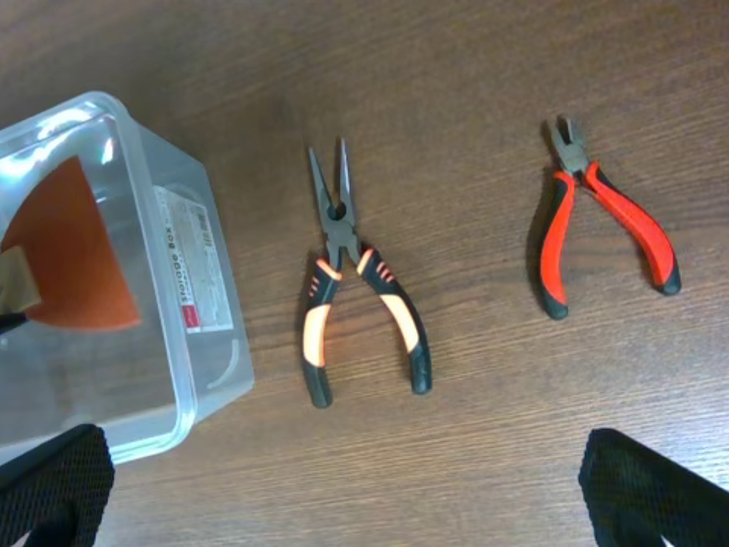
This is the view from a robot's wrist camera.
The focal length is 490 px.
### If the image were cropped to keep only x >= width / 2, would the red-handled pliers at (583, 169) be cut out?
no

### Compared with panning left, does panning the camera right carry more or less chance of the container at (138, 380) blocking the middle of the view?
less

